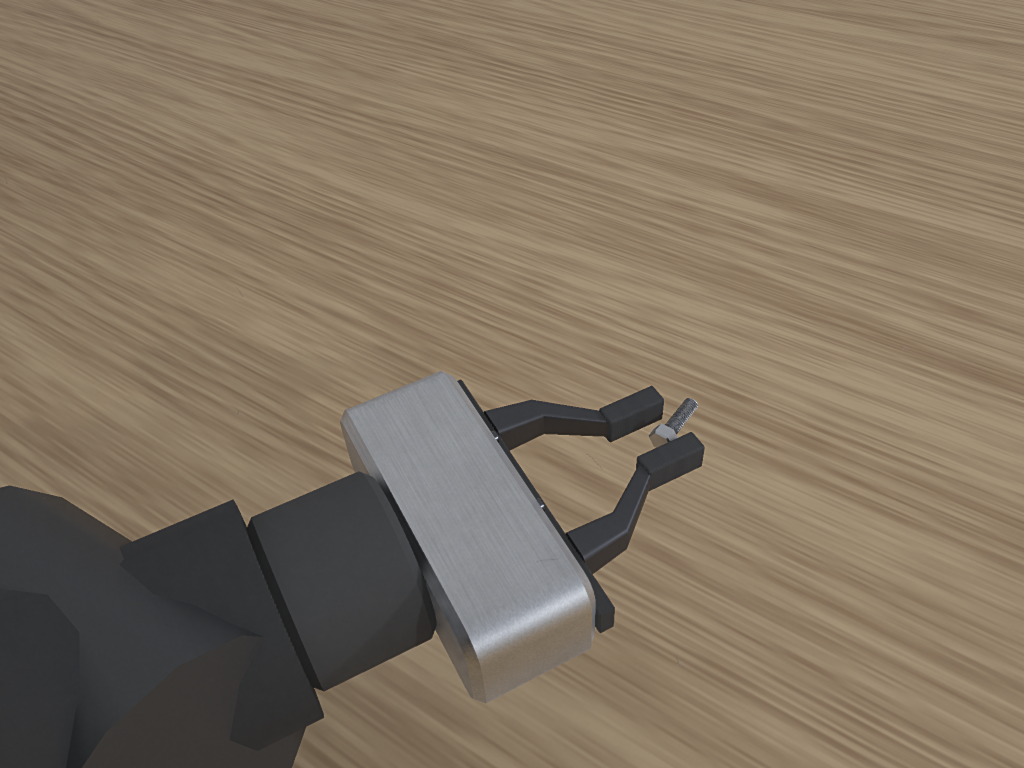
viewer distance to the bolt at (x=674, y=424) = 36 centimeters
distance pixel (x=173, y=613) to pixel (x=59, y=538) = 5 centimeters
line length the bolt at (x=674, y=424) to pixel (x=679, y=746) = 12 centimeters
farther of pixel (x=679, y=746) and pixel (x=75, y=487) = pixel (x=75, y=487)
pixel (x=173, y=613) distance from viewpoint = 28 centimeters
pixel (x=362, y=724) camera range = 38 centimeters
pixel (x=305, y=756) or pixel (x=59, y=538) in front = pixel (x=59, y=538)
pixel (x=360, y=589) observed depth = 30 centimeters
